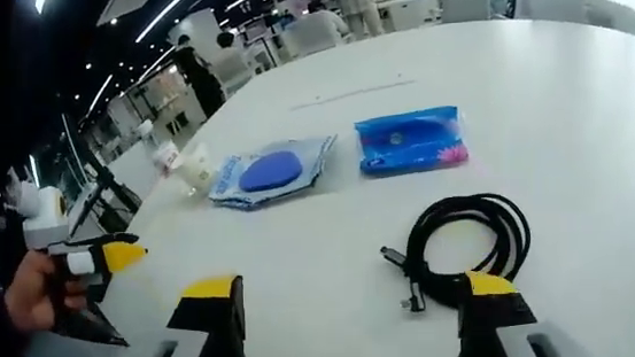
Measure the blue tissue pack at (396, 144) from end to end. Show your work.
Actual size: about 12.4 cm
Endpoints: (361, 151), (461, 133)
Size in the image = sqrt((461 - 361)^2 + (151 - 133)^2) = 102 px
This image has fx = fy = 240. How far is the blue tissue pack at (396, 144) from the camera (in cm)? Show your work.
Distance = focal length * actual size / size in the image = 240 * 12.4 / 102 = 29.2 cm
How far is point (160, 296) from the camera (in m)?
0.240
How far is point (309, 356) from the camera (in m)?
0.155
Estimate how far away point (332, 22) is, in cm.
198.2
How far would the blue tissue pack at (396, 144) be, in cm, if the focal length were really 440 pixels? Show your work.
Distance = focal length * actual size / size in the image = 440 * 12.4 / 102 = 53.5 cm
